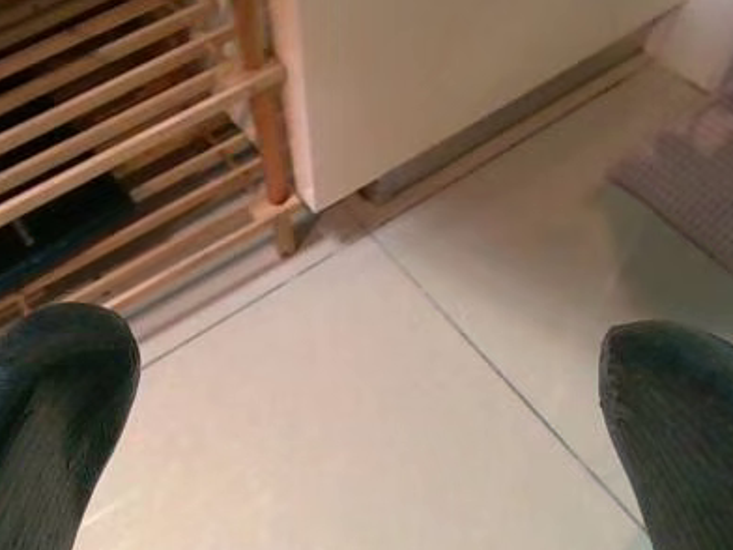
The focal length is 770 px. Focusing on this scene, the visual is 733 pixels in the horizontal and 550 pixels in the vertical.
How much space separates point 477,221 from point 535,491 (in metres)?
0.309

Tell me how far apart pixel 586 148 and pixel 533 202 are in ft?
0.336

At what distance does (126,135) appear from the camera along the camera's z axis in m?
0.701

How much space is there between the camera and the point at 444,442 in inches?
30.31

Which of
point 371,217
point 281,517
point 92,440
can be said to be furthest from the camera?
point 371,217

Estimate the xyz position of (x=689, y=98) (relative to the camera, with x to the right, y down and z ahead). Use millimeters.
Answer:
(394, -217, 965)

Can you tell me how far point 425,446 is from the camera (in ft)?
2.516

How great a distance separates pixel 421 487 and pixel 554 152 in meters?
0.438

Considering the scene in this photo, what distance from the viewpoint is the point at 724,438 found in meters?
0.077

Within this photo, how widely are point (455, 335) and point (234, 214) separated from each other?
0.919 feet

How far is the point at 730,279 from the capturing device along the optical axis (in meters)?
0.866

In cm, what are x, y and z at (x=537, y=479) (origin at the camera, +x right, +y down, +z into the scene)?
(16.4, 19.8, 75.3)

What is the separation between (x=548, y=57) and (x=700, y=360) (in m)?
0.862

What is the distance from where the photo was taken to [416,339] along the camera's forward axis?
82.5cm

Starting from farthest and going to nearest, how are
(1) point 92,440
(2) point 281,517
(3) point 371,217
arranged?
1. (3) point 371,217
2. (2) point 281,517
3. (1) point 92,440

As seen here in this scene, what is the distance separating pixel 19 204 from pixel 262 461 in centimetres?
34.1

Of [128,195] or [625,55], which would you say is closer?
[128,195]

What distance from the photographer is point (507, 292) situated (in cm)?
85.5

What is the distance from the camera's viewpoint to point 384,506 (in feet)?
2.409

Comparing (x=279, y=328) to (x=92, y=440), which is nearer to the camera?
(x=92, y=440)

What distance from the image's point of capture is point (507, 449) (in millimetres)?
768

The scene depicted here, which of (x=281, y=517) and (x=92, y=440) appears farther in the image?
(x=281, y=517)

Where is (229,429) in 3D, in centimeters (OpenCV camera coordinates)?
(-14.2, 15.8, 77.2)
